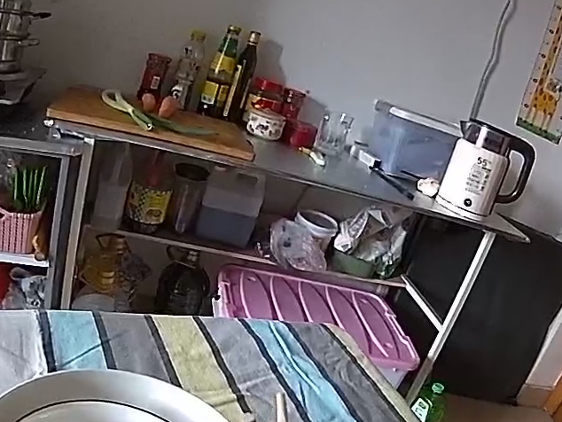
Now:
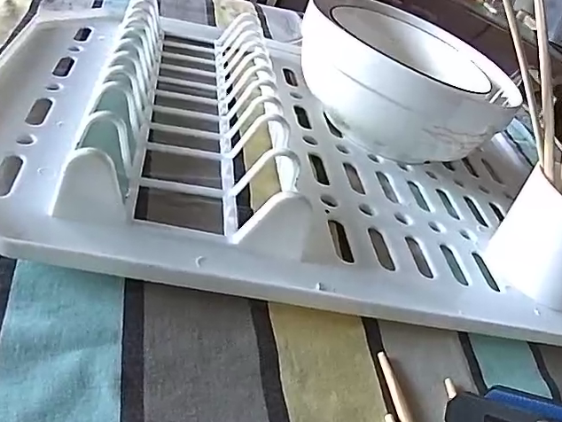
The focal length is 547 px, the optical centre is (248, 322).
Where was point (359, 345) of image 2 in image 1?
out of view
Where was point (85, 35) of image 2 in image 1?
out of view
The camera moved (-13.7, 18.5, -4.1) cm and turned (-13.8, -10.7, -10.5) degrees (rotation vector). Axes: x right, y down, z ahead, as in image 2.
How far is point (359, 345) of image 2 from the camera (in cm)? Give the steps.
Match in image 1: out of view, so can't triangulate
Depth ≈ 22.7 cm
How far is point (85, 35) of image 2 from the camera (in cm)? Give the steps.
Match in image 1: out of view, so can't triangulate
Depth ≈ 34.0 cm
